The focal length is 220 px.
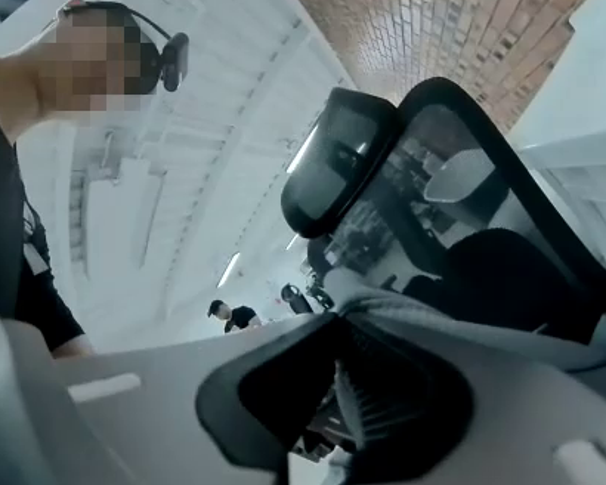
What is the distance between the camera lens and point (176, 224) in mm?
2755

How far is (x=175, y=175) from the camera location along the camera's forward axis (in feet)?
7.150

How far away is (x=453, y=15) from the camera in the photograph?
0.436 m

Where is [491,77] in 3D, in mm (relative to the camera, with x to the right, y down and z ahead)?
(793, -694, 584)

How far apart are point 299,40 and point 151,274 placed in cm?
348.1

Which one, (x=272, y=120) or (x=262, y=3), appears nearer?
(x=262, y=3)

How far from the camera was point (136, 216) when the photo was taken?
1934mm

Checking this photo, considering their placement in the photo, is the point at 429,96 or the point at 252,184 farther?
the point at 252,184

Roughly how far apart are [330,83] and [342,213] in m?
2.982

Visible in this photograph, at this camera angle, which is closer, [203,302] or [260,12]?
[260,12]

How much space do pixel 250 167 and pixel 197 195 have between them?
780 mm

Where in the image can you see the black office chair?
[518,271]

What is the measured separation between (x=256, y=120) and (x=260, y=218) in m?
2.165

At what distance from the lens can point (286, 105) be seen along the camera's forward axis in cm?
239.9

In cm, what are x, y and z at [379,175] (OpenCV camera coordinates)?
(14.5, -12.8, 39.7)

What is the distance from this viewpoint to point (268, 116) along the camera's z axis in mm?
2345

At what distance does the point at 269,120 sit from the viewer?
243.0cm

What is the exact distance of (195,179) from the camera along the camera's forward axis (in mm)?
2448
